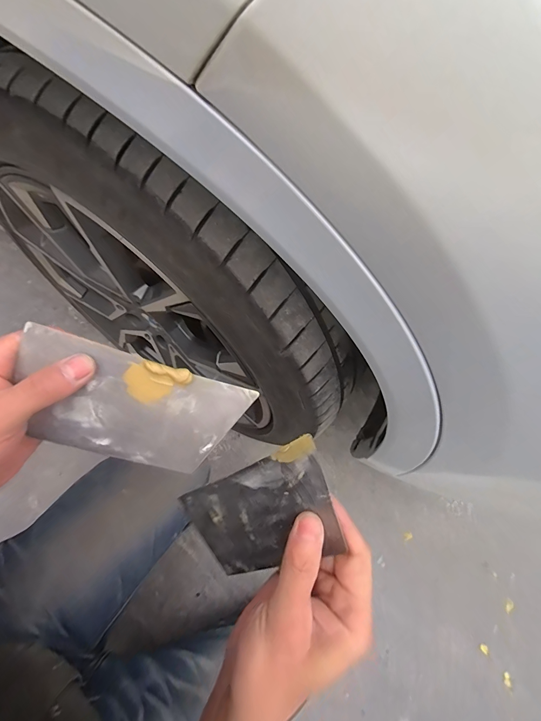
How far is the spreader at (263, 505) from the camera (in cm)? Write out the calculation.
Edges: (191, 522), (325, 480)
Actual span: about 9.6 cm
Span in the image = sqrt((325 - 191)^2 + (522 - 480)^2) = 140 px
Focal length: about 340 px
Depth = focal length * actual span / span in the image = 340 * 9.6 / 140 = 23.3 cm
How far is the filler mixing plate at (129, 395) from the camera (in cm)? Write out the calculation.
Edges: (16, 356), (235, 424)
Actual span: about 15.0 cm
Span in the image = sqrt((235 - 16)^2 + (424 - 356)^2) = 229 px
Depth = focal length * actual span / span in the image = 340 * 15.0 / 229 = 22.3 cm
